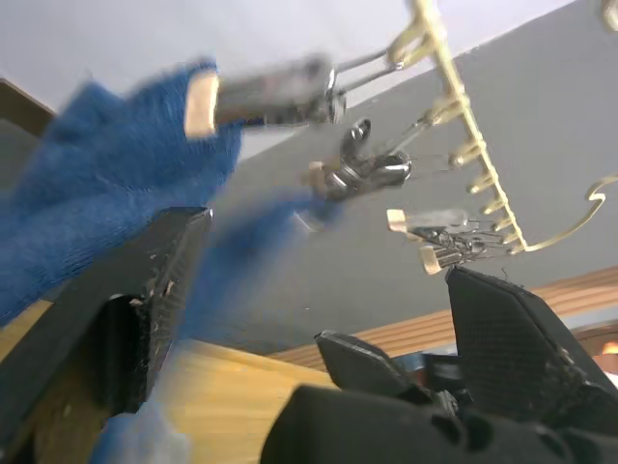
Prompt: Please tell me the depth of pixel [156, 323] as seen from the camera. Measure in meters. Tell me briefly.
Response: Pixel [156, 323] sits about 0.069 meters away.

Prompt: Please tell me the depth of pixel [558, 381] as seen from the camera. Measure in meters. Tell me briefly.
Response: Pixel [558, 381] sits about 0.068 meters away.

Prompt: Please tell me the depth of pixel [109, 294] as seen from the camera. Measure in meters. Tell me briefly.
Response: Pixel [109, 294] sits about 0.063 meters away.

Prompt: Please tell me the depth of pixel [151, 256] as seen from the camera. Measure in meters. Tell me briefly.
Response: Pixel [151, 256] sits about 0.070 meters away.

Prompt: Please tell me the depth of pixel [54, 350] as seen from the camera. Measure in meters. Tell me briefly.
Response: Pixel [54, 350] sits about 0.061 meters away.

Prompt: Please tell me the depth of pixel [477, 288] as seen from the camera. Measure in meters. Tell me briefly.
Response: Pixel [477, 288] sits about 0.097 meters away.

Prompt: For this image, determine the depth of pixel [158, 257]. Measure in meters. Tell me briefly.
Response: 0.069 meters or so.

